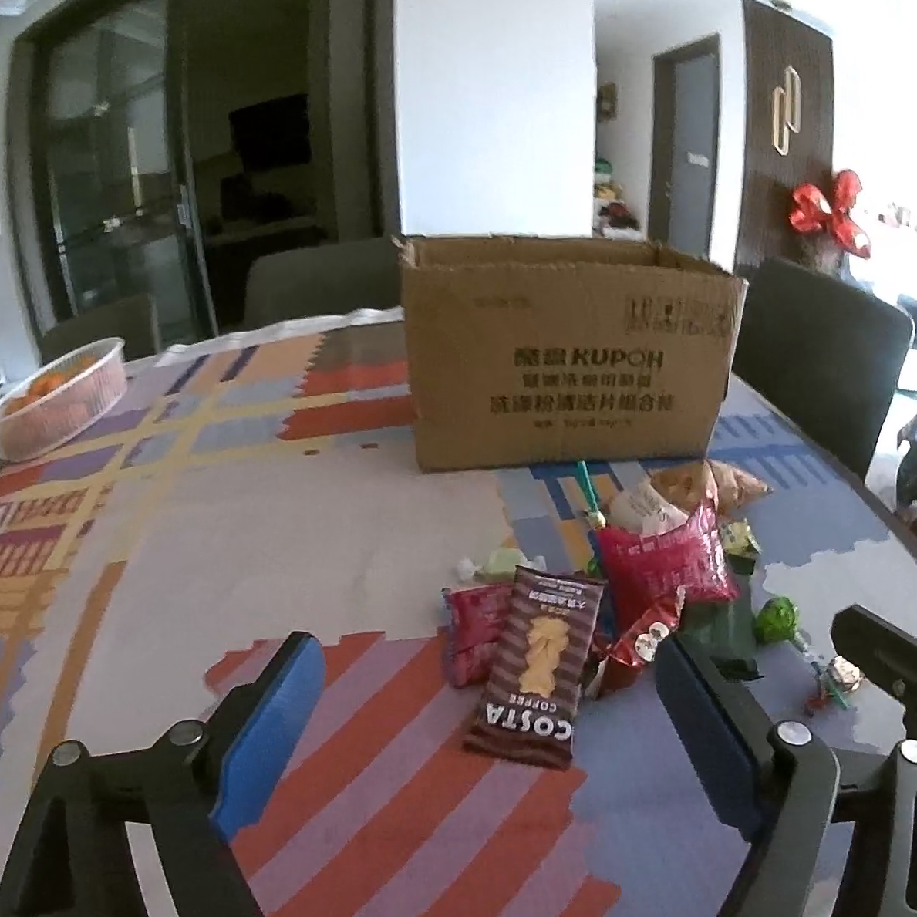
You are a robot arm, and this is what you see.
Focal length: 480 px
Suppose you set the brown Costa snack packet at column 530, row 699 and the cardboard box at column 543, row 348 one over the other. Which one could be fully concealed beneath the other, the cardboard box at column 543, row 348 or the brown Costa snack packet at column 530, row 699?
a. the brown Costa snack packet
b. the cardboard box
a
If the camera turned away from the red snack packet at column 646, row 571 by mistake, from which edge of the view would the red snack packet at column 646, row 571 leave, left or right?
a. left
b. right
b
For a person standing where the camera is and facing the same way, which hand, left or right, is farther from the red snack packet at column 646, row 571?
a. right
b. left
b
